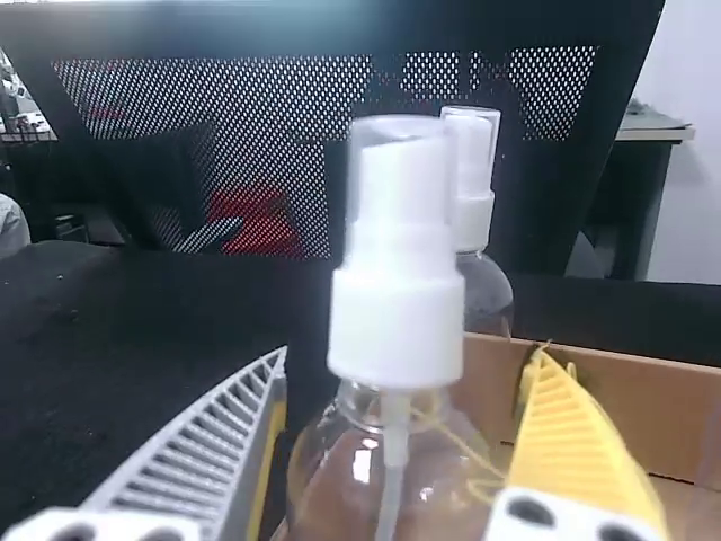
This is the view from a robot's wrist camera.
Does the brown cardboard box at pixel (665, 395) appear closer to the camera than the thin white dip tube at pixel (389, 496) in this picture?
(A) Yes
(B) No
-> (B)
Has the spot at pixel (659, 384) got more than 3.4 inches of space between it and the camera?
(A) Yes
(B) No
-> (A)
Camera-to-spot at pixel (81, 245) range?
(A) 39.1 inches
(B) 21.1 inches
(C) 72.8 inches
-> (B)
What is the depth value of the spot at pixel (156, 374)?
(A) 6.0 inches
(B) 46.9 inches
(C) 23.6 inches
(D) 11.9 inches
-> (D)
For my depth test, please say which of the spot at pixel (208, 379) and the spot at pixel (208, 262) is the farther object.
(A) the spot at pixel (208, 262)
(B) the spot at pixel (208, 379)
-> (A)
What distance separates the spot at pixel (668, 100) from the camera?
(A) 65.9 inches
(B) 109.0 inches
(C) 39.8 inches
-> (A)
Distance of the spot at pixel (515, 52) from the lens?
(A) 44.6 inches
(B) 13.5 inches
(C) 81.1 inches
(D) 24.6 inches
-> (B)
